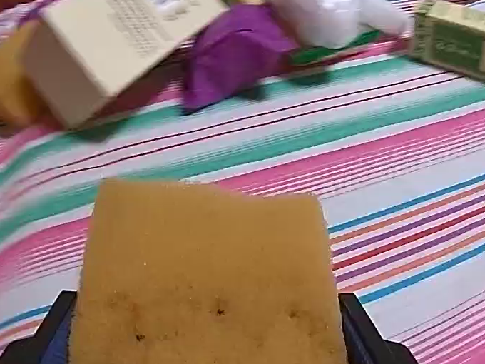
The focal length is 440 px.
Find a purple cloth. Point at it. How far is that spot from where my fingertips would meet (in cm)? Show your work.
Where the fingertips would meet: at (209, 302), depth ≈ 12.9 cm
Purple cloth: at (229, 54), depth ≈ 20.1 cm
Forward = object depth - fingertip depth = 20.1 - 12.9 = 7.2 cm
Right of the fingertips ≈ 1.0 cm
Down from the fingertips ≈ -9.6 cm
Straight-line distance = sqrt(forward^2 + right^2 + down^2) = sqrt(7.2^2 + 1.0^2 + (-9.6)^2) = 12.0 cm
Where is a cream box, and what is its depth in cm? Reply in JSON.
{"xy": [123, 33], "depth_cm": 18.9}
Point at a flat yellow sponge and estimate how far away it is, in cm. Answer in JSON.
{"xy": [208, 295], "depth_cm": 10.1}
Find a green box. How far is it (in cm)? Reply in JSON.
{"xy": [468, 43], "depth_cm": 19.9}
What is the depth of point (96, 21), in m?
0.182
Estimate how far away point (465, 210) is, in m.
0.145
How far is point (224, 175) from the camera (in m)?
0.179
